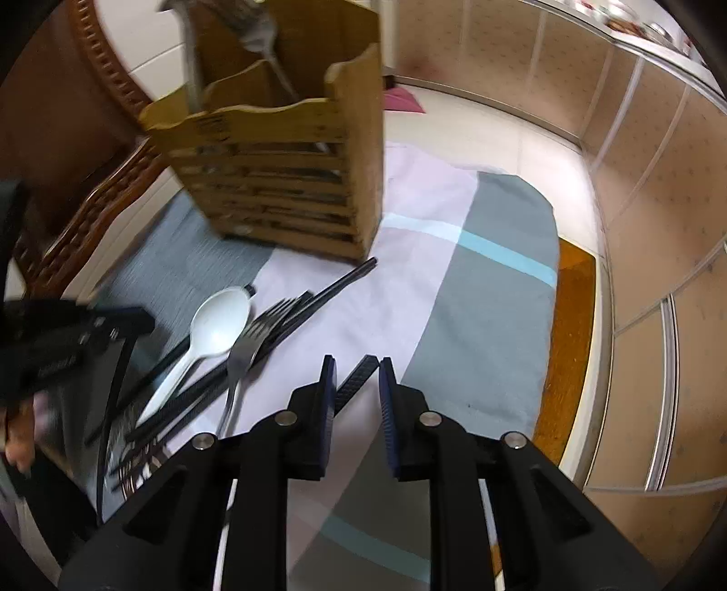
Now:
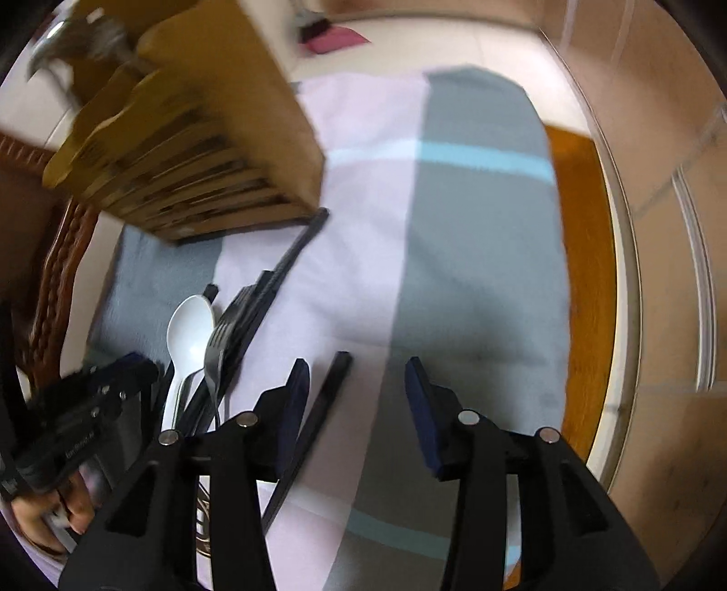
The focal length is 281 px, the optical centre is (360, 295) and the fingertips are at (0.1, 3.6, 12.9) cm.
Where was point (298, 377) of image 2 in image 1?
[329, 373]
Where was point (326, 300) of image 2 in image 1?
[357, 331]
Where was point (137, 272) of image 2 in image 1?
[172, 246]
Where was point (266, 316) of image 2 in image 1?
[298, 329]
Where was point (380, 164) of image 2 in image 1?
[426, 238]
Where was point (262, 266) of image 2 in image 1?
[306, 287]
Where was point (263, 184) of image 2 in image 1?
[342, 222]
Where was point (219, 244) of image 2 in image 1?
[268, 253]
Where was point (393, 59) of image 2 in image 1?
[441, 135]
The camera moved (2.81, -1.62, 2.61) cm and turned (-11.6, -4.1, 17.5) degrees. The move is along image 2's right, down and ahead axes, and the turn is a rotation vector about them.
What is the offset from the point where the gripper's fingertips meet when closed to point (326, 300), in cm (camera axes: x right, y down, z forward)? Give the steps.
Match in image 1: (357, 331)
Lens distortion: small
With the camera's turn undone = (357, 331) rotated by (11.6, 4.1, -17.5) degrees = (379, 271)
Parallax in x = 379 − 326 = 53 px
Pixels from centre = 379 − 360 = 19 px
Depth = (focal length × move right − pixels from centre × move ahead) / parallax = (281 × 2.81 − 19 × 2.61) / 53 = (789.61 − 49.59) / 53 = 740.02 / 53 = 14.0 cm
Right of the camera = (x − centre x) × depth / focal length = (326 − 360) × 14.0 / 281 = -1.7 cm
Down from the camera = (y − centre y) × depth / focal length = (300 − 295) × 14.0 / 281 = 0.2 cm
From the fingertips = (right, down, depth) − fingertips = (-1.7, 0.2, 14.0) − (0.1, 3.6, 12.9) = (-1.8, -3.4, 1.1) cm
Between the fingers? no
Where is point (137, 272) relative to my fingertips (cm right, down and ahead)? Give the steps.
Match in image 1: (172, 246)
Lens distortion: too large to triangulate
Depth by eye ≈ 19.4 cm
Right of the camera ≈ -20.2 cm
Down from the camera ≈ -2.0 cm
From the fingertips = (right, down, depth) − fingertips = (-20.2, -2.0, 19.4) − (0.1, 3.6, 12.9) = (-20.3, -5.6, 6.5) cm
Between the fingers? no
